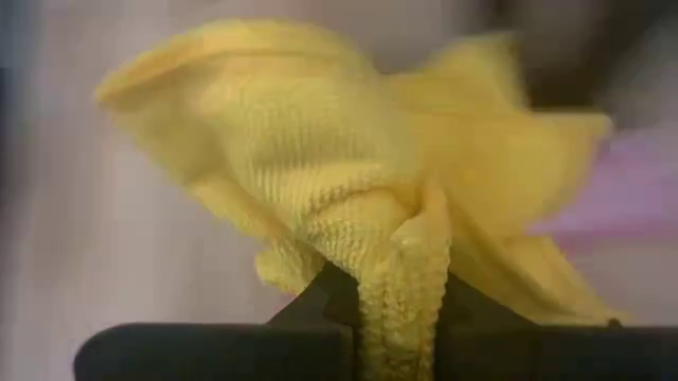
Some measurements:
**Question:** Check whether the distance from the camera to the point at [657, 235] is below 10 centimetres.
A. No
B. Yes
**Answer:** A.

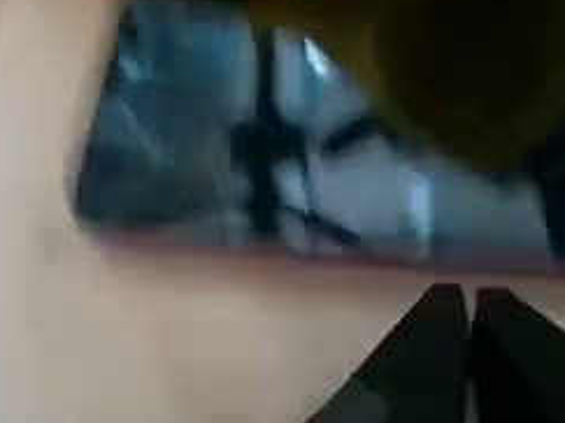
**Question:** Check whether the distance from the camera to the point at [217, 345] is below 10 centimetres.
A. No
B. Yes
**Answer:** A.

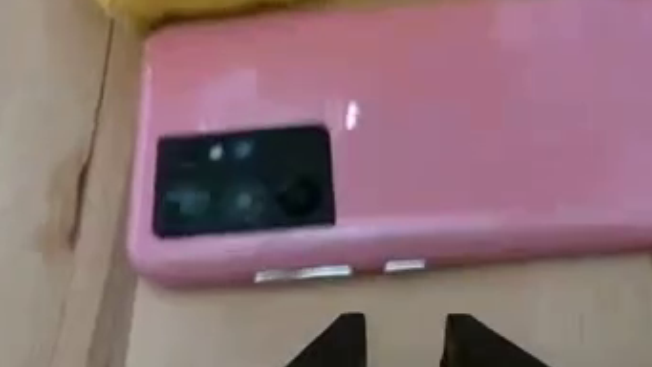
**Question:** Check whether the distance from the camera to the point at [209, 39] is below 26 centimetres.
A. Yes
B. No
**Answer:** A.

